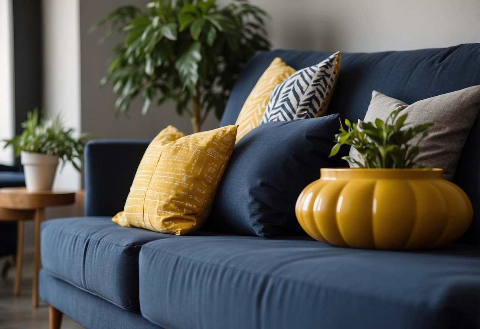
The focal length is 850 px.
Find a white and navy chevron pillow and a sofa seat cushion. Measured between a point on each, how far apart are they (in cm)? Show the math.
White and navy chevron pillow: at (304, 92), depth: about 303.7 cm
Sofa seat cushion: at (96, 256), depth: about 281.4 cm
Difference in the image plane: about 89.8 cm
Depth difference = 303.7 - 281.4 = 22.3 cm
Total distance = sqrt(difference in the image plane^2 + depth difference^2) = sqrt(89.8^2 + 22.3^2) = 92.5 cm
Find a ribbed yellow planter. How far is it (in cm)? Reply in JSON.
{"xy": [384, 208], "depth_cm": 224.7}
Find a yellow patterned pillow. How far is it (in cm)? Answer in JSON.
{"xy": [178, 180], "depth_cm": 283.3}
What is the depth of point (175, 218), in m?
2.812
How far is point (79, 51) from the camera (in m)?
5.126
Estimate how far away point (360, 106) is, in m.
2.996
